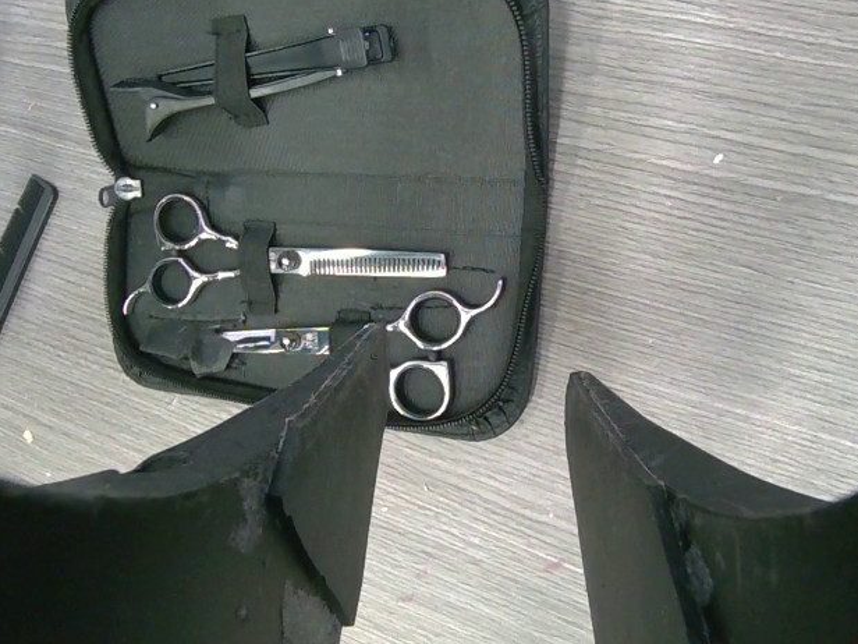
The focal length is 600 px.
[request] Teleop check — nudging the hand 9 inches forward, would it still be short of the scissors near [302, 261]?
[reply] nope
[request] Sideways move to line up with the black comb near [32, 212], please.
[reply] 9.2 inches to the left
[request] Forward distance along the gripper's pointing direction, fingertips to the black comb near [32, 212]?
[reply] 6.2 inches
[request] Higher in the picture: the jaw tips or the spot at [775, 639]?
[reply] the jaw tips
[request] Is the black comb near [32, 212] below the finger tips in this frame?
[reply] nope
